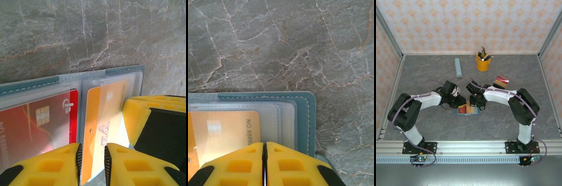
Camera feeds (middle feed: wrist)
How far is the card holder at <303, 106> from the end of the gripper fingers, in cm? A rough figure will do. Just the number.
4
